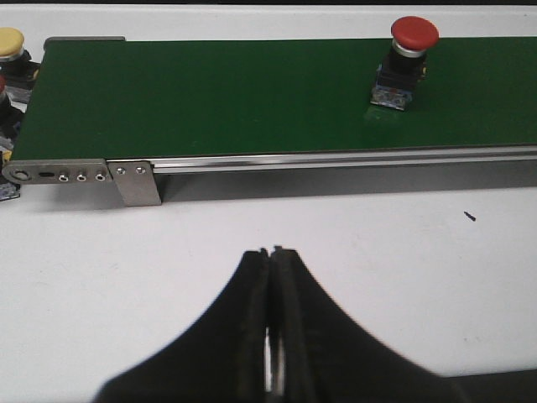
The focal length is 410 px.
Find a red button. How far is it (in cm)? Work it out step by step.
Position in the image: (414, 33)
Edges: (392, 33), (438, 33)
Span in pixels = 438 - 392 = 46 px
Actual span ≈ 3.7 cm
Distance = focal length × actual span / span in pixels = 410 × 3.7 / 46 = 33.0 cm
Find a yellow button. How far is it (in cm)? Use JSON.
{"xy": [12, 38], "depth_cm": 39.9}
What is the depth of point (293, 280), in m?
0.099
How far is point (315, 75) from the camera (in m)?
0.405
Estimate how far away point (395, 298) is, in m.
0.354
